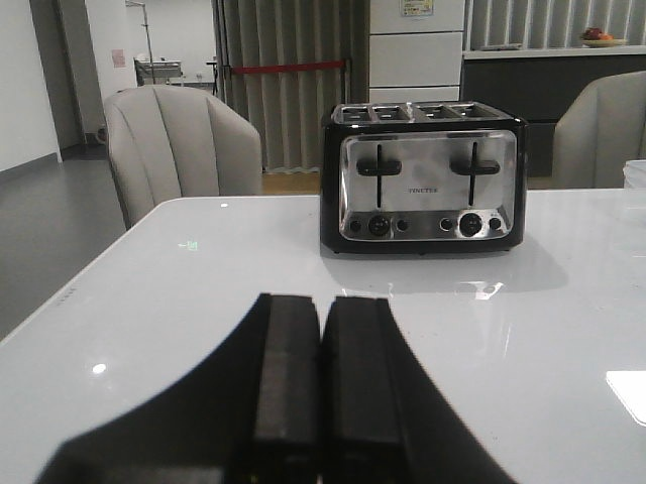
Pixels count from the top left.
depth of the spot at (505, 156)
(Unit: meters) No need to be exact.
0.60 m

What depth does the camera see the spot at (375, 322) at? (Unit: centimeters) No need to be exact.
10 cm

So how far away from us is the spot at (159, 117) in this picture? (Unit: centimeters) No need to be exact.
153 cm

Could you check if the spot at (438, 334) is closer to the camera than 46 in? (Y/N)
Y

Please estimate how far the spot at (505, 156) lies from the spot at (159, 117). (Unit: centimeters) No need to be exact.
120 cm

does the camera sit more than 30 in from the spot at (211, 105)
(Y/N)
Y

